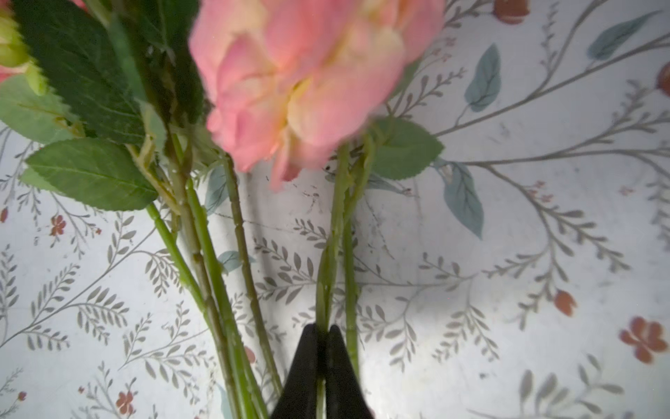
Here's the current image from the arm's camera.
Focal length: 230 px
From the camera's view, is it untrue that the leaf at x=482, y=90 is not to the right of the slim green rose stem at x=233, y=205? yes
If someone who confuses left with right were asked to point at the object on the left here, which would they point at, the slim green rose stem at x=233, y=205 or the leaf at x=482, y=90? the leaf
